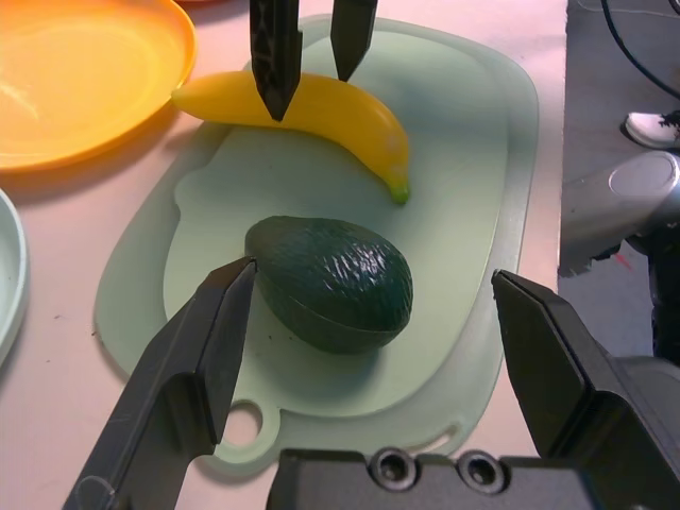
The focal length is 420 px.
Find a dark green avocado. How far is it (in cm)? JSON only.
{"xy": [334, 281], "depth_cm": 17.6}
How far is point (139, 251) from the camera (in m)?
0.248
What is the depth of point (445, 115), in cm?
30.4
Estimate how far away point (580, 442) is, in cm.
8.4
